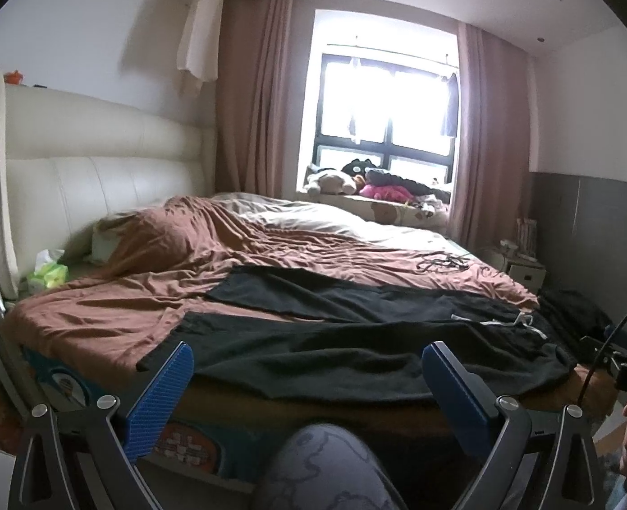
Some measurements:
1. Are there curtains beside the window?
Yes, there are pinkish-brown curtains on both sides of the window.
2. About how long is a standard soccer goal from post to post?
About 7.3 metres (24 feet).
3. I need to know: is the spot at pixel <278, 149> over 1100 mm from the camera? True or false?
True.
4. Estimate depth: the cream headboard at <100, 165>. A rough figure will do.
823 mm.
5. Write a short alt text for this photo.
Dark trousers laid out on an unmade bed in a bedroom, with gripper jaws in the foreground.
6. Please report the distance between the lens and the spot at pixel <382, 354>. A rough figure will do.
479 mm.
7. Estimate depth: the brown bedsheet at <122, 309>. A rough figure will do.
531 mm.
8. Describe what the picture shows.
A bedroom with a rumpled bed, dark trousers spread across it, and a window ledge piled with soft toys and other items, seen past two blue-padded gripper jaws.
